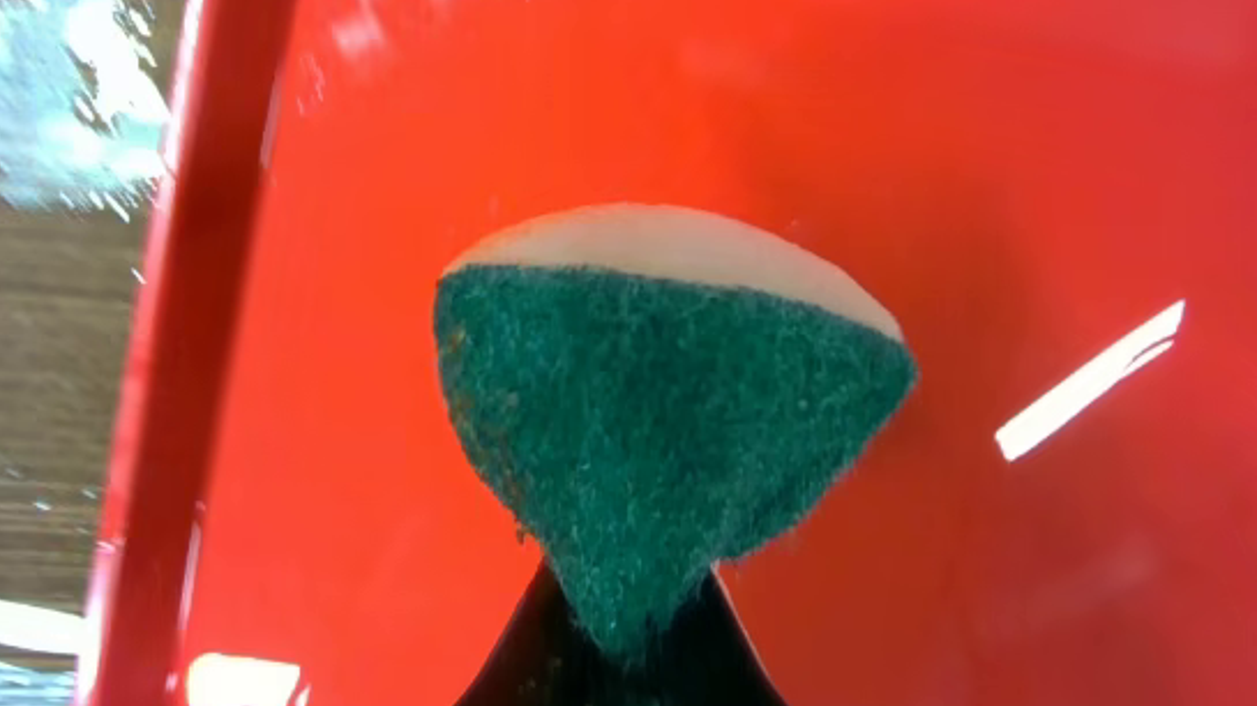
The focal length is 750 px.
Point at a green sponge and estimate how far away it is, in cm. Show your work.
Position in the image: (670, 407)
Endpoints: (543, 265), (780, 530)
Size in pixels = sqrt((780 - 543)**2 + (530 - 265)**2) = 356 px
Physical size ~ 3.5 cm
Depth = focal length * physical size / size in pixels = 750 * 3.5 / 356 = 7.4 cm
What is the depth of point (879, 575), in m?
0.182
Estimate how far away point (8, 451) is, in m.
0.155
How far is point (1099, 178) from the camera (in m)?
0.179
